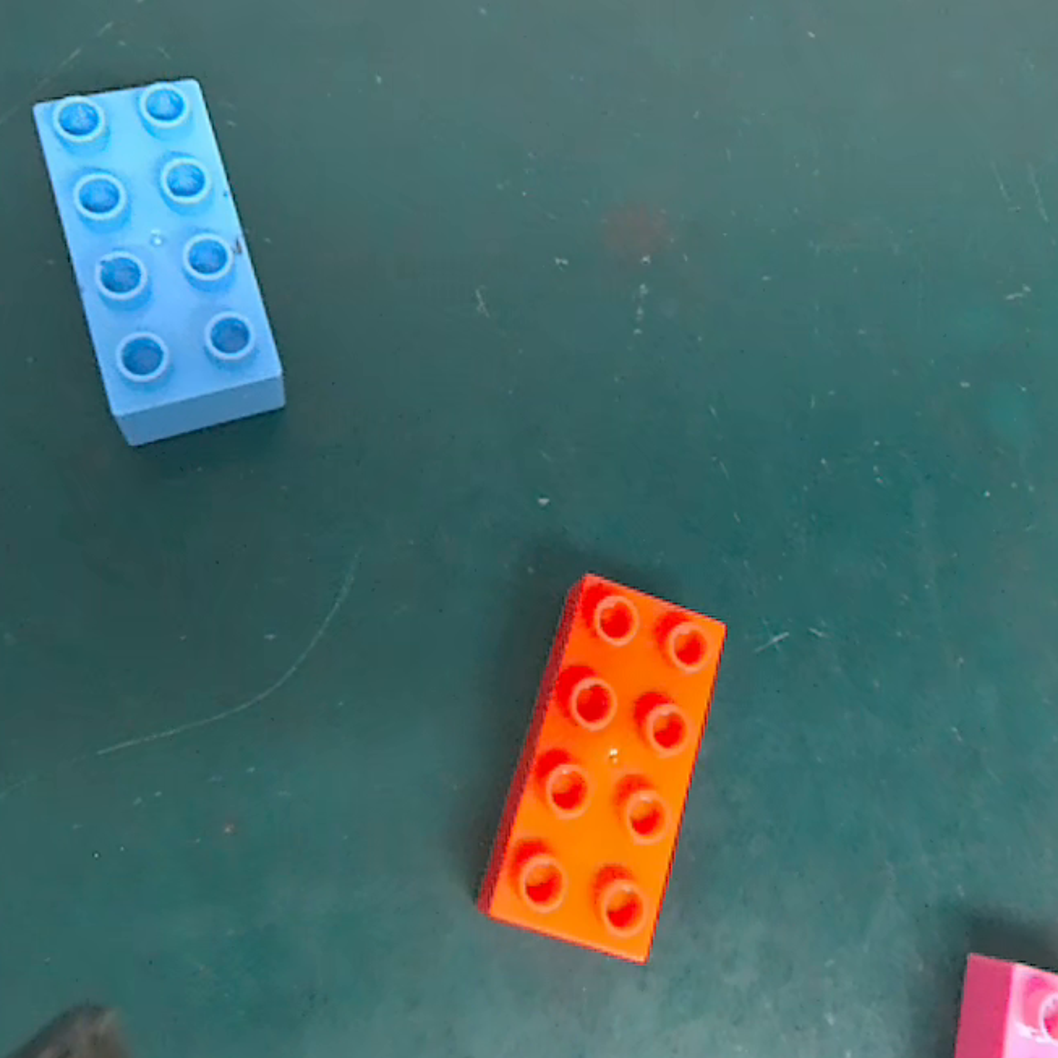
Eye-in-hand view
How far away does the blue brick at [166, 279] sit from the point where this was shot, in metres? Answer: 0.213 m.
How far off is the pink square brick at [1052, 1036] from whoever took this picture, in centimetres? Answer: 21.7 cm.
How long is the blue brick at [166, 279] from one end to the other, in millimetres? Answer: 67 mm.
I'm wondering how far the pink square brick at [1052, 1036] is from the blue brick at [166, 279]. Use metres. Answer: 0.224 m.
